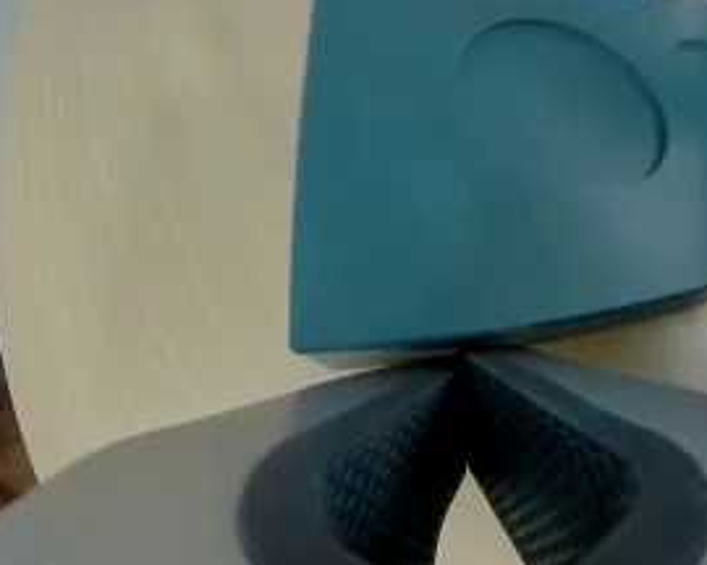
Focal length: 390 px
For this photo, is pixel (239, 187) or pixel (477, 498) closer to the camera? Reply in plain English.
The nearer to the camera, of pixel (239, 187) and pixel (477, 498), is pixel (477, 498).

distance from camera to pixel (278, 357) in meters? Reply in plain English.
Along the camera's viewing axis, pixel (278, 357) is 0.156m out.

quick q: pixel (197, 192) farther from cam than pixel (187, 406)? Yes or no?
Yes

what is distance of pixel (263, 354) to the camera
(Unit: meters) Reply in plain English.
From the lens, pixel (263, 354) is about 0.157m away.

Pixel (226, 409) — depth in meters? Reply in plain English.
From the look of it, pixel (226, 409) is 0.152m from the camera.

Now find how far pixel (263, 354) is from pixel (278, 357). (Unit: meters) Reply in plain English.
As the crow flies, pixel (278, 357) to pixel (263, 354) is 0.006m.

